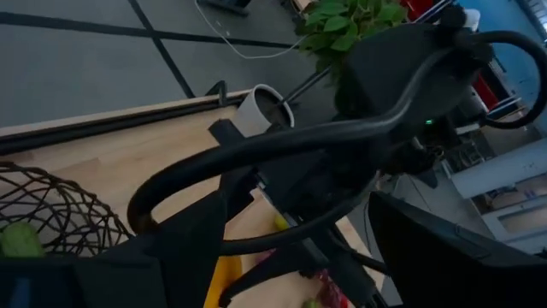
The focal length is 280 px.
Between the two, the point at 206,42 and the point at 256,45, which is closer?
the point at 206,42

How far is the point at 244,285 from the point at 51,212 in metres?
0.304

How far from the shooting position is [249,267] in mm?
562

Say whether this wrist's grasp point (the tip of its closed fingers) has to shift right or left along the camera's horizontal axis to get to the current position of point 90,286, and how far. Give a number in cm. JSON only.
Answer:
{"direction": "left", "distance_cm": 3.6}

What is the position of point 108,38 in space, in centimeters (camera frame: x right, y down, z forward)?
(-98.7, -70.3, 162.7)

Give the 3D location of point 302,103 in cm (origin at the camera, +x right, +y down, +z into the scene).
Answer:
(29.9, -56.5, 298.5)

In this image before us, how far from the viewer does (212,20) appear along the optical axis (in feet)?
8.361

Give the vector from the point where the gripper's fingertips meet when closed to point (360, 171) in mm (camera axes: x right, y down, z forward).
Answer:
(39, -10, 50)

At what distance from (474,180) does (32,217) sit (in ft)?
20.253

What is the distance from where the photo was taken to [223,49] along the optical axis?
8.027 ft

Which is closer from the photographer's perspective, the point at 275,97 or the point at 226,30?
the point at 275,97

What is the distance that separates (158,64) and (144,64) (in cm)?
10.2

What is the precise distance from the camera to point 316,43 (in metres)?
0.459

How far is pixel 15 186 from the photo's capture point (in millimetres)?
355

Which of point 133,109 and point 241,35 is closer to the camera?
point 133,109

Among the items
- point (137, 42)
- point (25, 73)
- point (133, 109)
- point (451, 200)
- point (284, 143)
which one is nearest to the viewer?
point (284, 143)

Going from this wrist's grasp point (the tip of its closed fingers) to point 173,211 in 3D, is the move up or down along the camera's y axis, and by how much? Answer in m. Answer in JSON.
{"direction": "down", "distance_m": 0.081}

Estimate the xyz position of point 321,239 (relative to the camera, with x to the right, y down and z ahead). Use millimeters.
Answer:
(35, 62, 209)

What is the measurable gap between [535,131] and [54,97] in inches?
240.56

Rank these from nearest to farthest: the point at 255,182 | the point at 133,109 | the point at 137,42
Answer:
the point at 255,182, the point at 133,109, the point at 137,42

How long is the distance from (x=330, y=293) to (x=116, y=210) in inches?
19.54

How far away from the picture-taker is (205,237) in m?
0.082

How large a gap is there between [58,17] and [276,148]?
1.943 metres

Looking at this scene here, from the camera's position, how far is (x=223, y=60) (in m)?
2.359

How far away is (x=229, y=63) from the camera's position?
2400 mm

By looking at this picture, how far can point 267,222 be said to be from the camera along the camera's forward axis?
66.2 cm

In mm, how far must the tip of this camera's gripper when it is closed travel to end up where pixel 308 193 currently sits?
63
